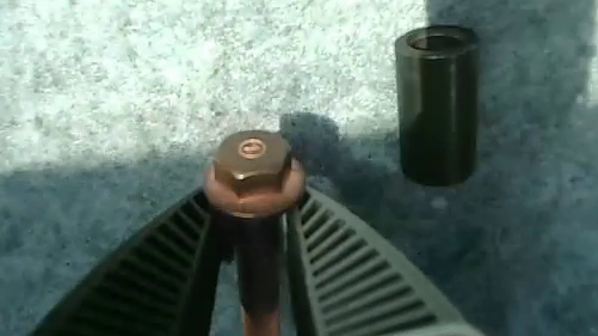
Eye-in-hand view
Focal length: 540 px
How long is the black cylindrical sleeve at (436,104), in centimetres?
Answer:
approx. 3.6 cm
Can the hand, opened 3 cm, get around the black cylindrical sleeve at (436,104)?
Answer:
yep
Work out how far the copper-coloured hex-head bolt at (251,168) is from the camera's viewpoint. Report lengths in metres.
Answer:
approx. 0.112 m
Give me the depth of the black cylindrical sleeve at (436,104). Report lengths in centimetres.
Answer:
approx. 11.3 cm
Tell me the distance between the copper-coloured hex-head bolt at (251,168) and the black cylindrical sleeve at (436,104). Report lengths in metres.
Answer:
approx. 0.041 m
